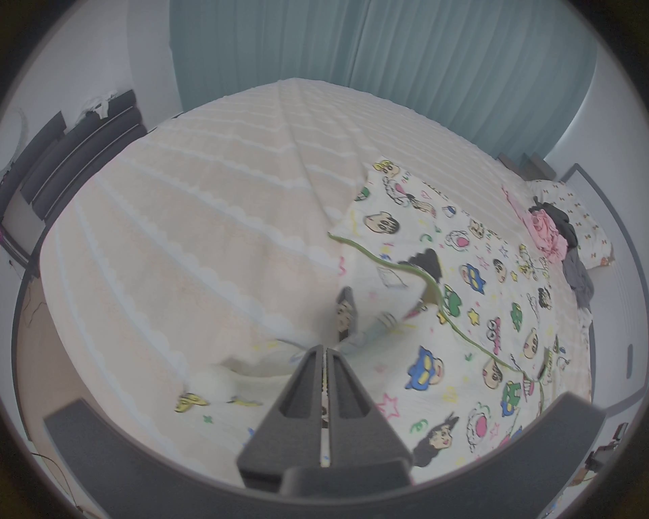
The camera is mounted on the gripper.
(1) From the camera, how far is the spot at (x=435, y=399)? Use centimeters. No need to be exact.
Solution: 12 cm
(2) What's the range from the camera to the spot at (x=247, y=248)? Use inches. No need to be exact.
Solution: 7 in
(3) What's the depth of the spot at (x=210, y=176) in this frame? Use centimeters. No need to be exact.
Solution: 22 cm
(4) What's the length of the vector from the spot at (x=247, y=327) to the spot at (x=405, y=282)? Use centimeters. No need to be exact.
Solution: 15 cm
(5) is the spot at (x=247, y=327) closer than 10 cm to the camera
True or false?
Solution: false
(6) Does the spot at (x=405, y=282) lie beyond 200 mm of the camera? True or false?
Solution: false
